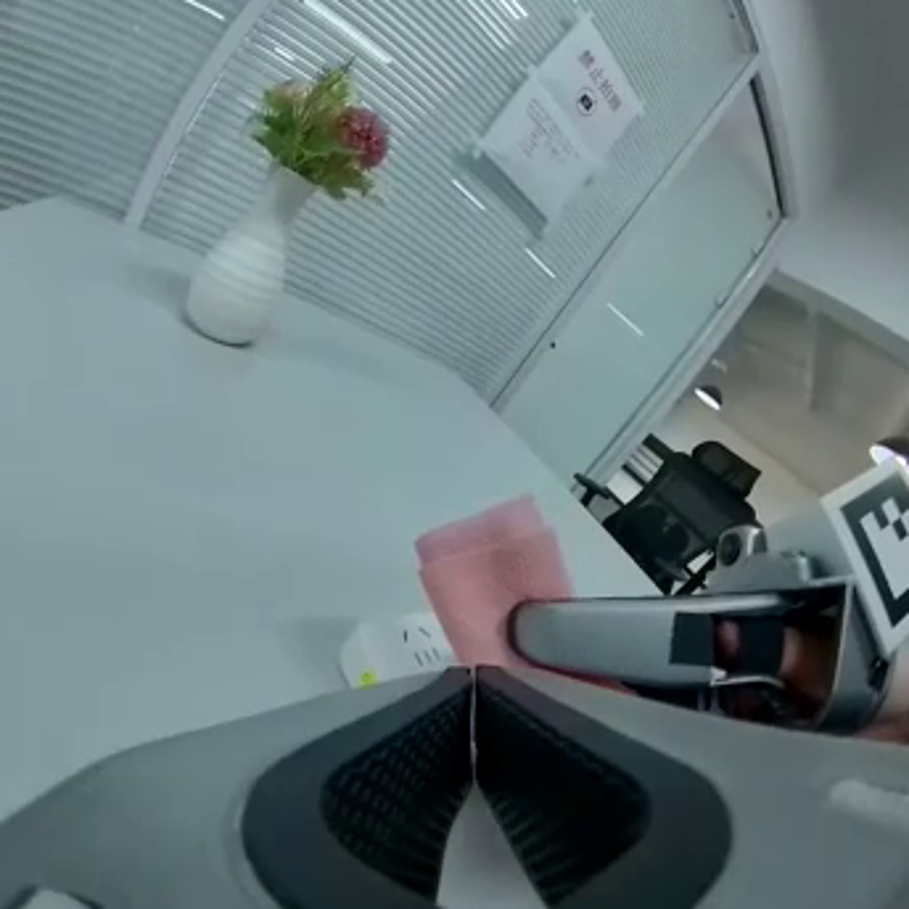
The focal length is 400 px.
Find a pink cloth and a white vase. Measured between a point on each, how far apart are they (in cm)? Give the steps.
Pink cloth: pixel (495, 561), depth ≈ 16.5 cm
White vase: pixel (236, 284), depth ≈ 36.2 cm
Gap across the image ≈ 35.9 cm
Depth gap = 36.2 - 16.5 = 19.7 cm
Total distance = sqrt(gap across the image^2 + depth gap^2) = sqrt(35.9^2 + 19.7^2) = 40.9 cm
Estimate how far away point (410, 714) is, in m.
0.077
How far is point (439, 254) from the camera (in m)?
0.928
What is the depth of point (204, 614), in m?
0.164
